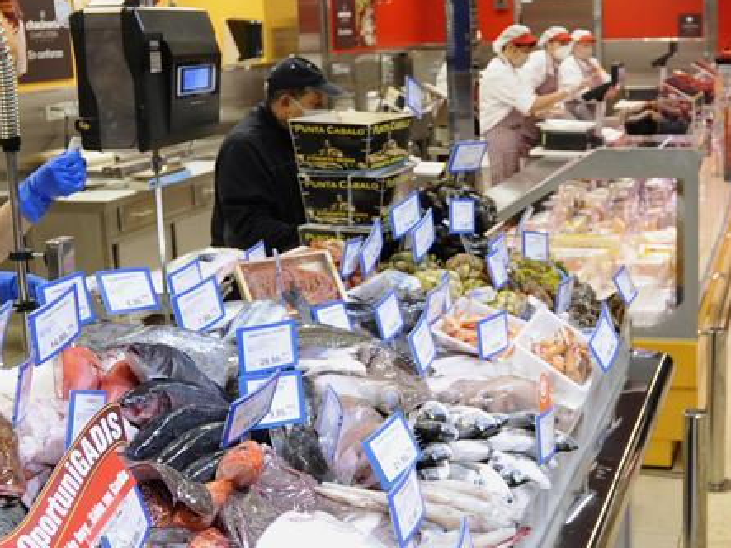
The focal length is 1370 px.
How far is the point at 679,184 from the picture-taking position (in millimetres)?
4935

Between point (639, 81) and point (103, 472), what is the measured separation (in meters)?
12.3

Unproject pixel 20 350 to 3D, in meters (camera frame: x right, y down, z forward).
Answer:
(-1.29, 0.29, 5.27)

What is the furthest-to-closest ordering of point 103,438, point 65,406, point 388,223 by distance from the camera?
point 388,223
point 65,406
point 103,438

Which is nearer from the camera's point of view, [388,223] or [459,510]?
[459,510]

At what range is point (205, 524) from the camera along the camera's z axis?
203cm

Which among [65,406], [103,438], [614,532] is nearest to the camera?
[103,438]

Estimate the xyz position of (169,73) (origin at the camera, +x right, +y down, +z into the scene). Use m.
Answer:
(-0.44, -0.45, 3.15)

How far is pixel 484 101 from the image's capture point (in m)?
9.78

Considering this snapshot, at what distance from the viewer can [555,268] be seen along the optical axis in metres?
4.00

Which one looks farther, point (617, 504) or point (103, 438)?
point (617, 504)

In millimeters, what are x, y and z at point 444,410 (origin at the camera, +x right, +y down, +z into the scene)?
(151, 259, 2592)

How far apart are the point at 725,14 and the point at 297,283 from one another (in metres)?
17.2

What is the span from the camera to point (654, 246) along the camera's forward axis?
219 inches

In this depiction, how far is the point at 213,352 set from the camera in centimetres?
252

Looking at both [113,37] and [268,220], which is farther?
[268,220]

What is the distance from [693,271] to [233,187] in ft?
5.55

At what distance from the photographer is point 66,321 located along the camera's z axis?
2.49m

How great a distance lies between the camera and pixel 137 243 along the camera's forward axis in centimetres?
782

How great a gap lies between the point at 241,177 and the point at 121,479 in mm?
3181

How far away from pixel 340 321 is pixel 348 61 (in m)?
9.27

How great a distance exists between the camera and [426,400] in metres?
2.67

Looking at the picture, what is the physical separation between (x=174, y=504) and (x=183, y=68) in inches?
56.1
